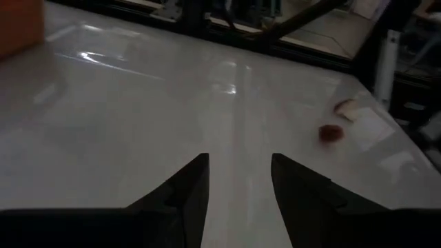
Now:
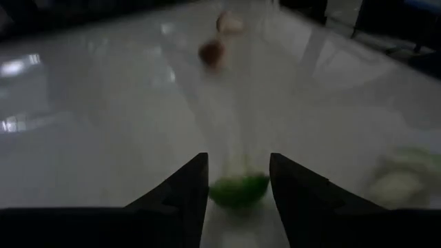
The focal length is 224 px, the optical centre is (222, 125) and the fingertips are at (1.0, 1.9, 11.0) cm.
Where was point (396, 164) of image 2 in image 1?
out of view
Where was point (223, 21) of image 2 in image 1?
[346, 106]
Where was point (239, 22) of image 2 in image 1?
[356, 112]
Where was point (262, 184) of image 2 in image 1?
out of view
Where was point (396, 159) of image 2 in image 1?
out of view
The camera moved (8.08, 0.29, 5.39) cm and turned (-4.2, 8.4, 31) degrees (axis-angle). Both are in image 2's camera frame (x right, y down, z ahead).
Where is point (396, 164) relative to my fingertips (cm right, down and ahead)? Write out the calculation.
In image 1: out of view, so can't triangulate
Estimated depth ≈ 11.1 cm
Right of the camera ≈ 8.8 cm
Down from the camera ≈ 1.9 cm
Offset = (right, down, depth) − fingertips = (8.8, 1.9, 11.1) − (1.0, 1.9, 11.0) = (7.8, 0.0, 0.1) cm
Between the fingers? no
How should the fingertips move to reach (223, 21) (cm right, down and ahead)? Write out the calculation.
In image 1: (346, 106)
Lens distortion: small
With the camera's turn undone = (346, 106) rotated by (4.2, -8.4, -31) degrees = (279, 41)
Shift in x = 279 − 223 = 56 px
Pixels from centre = 279 − 222 = 57 px
Depth = (focal length × move right − pixels from centre × move ahead) ÷ shift = (224 × 8.08 − 57 × 5.39) ÷ 56 = (1809.92 − 307.23) ÷ 56 = 1502.69 ÷ 56 = 26.8 cm
Right of the camera ≈ 0.2 cm
Down from the camera ≈ -12.7 cm
Offset = (right, down, depth) − fingertips = (0.2, -12.7, 26.8) − (1.0, 1.9, 11.0) = (-0.8, -14.6, 15.8) cm
Between the fingers? no
